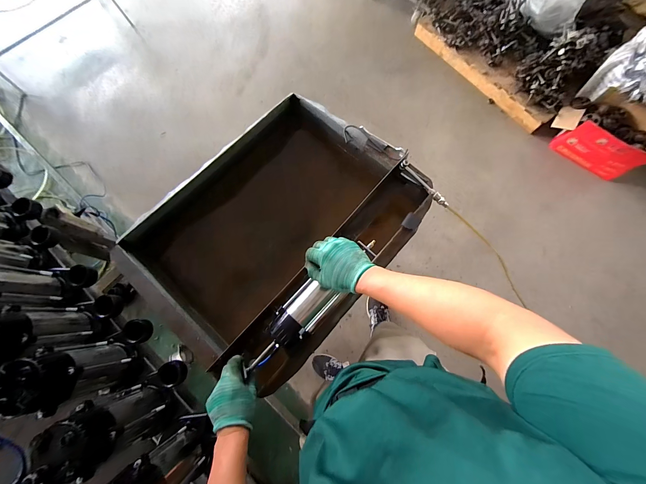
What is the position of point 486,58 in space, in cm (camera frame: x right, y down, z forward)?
(102.0, -114.3, 170.4)

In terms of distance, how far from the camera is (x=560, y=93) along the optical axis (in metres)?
1.57

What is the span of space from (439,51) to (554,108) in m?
0.80

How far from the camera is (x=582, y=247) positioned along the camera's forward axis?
4.956ft

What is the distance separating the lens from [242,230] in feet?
3.11

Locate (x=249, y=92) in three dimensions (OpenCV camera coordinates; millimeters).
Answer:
(-501, -1016, 1852)

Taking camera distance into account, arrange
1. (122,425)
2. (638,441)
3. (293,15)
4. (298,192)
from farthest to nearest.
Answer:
(293,15) > (298,192) > (122,425) > (638,441)

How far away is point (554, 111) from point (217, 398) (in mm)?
2160

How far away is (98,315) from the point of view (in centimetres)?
63.7

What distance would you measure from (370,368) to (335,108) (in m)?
1.55

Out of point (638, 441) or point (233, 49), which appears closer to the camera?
point (638, 441)

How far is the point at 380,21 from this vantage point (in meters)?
1.97

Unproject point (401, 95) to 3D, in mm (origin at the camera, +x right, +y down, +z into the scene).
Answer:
(496, -922, 1718)

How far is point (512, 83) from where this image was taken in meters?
1.65

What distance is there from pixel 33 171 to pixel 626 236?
3677 mm

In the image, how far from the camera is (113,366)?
0.58 m

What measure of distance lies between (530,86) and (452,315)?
1.91 meters

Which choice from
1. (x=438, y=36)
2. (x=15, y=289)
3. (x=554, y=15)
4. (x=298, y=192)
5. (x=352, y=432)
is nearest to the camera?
(x=352, y=432)

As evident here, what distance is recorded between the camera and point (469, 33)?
5.554 feet

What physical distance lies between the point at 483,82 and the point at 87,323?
2266 millimetres

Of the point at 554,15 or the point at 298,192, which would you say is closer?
the point at 298,192

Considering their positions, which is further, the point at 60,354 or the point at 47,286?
the point at 47,286

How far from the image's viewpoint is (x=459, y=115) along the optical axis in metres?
1.76
